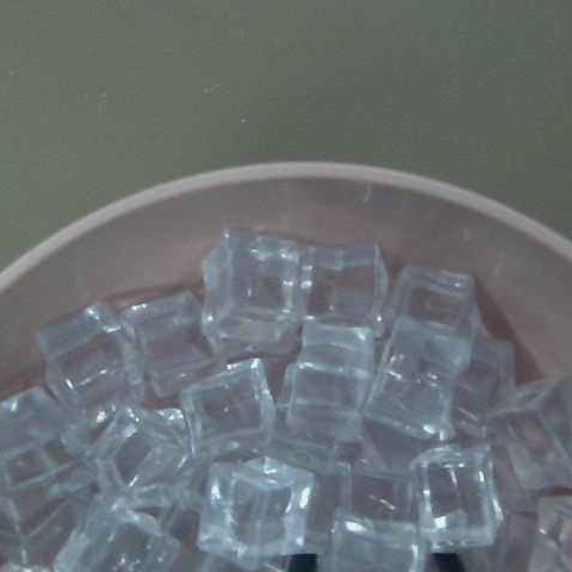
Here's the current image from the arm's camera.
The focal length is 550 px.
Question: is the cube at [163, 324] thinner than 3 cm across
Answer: yes

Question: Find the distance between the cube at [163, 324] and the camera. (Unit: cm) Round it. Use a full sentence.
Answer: Seen from the camera, the cube at [163, 324] lies at a depth of 15 cm.

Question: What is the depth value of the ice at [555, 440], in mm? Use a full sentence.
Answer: From the viewpoint of this photo, the ice at [555, 440] is 152 mm away.

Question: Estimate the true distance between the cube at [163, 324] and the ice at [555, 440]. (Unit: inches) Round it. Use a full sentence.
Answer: distance from the cube at [163, 324] to the ice at [555, 440] is roughly 4 in

